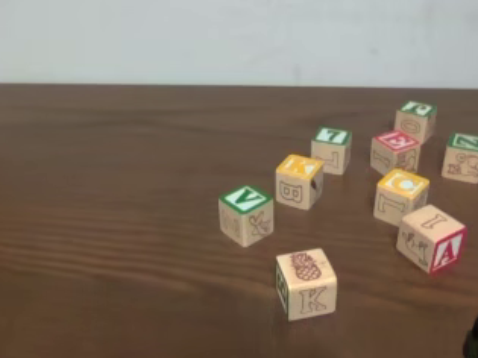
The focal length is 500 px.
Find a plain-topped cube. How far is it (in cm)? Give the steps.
Location: (304, 270)
Edges: (301, 252), (311, 315)
Apparent size = √((311 − 301)² + (315 − 252)²) = 64 px
True size ≈ 3.8 cm
Depth = focal length × true size ÷ apparent size = 500 × 3.8 ÷ 64 = 29.7 cm
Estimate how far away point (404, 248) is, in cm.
34.0
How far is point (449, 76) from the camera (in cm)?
57.7
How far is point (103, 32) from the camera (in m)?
0.634
